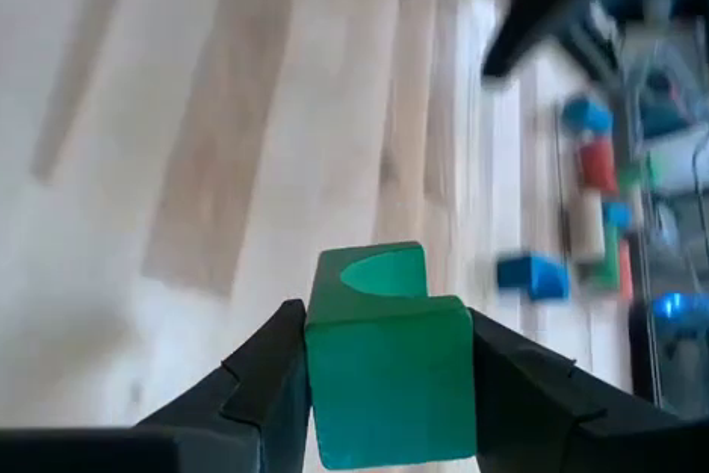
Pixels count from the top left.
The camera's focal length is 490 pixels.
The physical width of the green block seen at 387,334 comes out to 29 mm.
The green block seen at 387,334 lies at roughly 85 mm from the camera.
